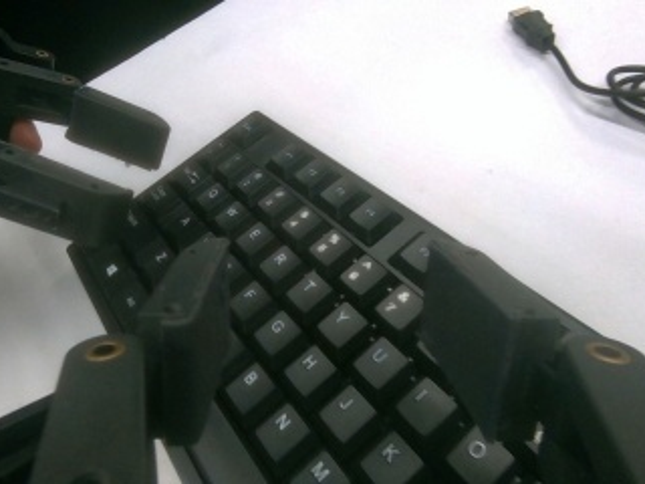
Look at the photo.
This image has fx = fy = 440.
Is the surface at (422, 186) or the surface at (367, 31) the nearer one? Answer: the surface at (422, 186)
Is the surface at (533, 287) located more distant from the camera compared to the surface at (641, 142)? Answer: no
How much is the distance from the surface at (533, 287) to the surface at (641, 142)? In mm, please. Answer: 94 mm
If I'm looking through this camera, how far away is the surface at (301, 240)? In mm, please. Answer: 181 mm
